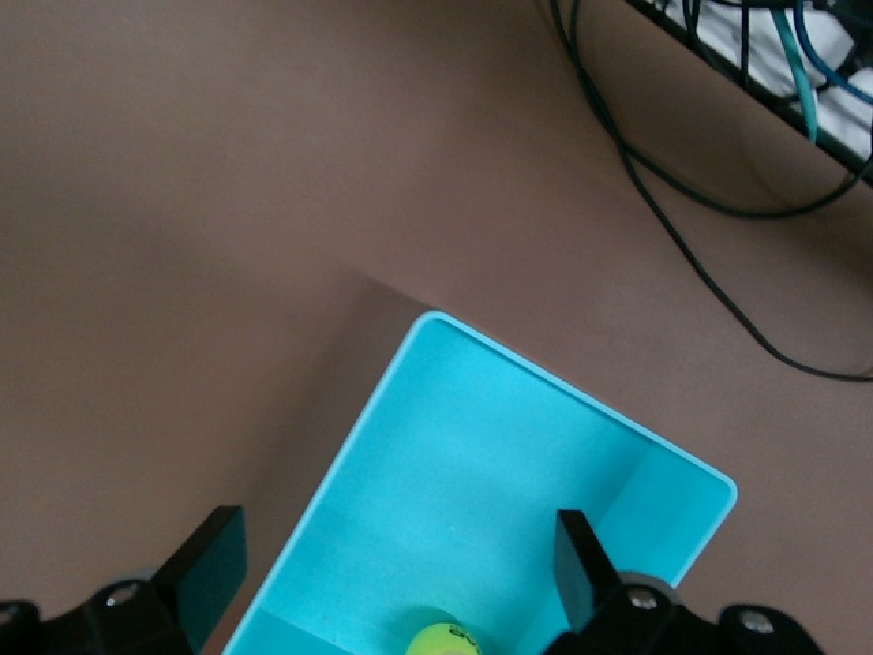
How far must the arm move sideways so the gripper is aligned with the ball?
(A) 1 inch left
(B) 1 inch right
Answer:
B
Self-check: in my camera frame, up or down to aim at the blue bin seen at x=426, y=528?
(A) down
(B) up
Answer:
A
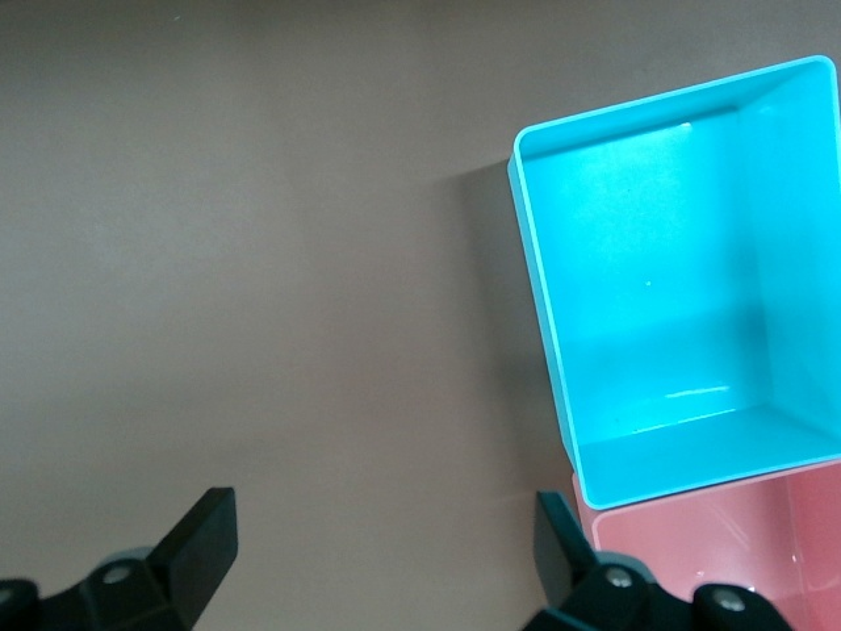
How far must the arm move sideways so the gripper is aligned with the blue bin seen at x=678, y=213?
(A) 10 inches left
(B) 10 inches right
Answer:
B
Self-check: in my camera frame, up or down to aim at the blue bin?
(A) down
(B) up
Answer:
B
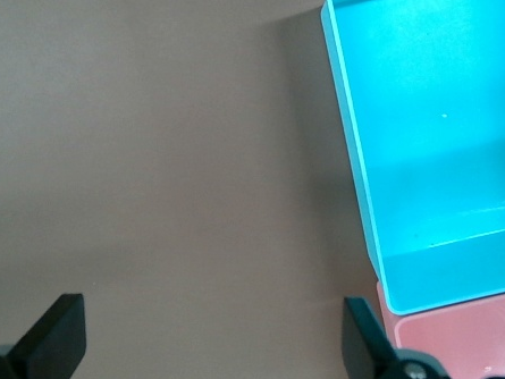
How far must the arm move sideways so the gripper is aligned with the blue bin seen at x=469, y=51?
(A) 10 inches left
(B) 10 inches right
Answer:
B
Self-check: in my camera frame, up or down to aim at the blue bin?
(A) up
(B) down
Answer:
A
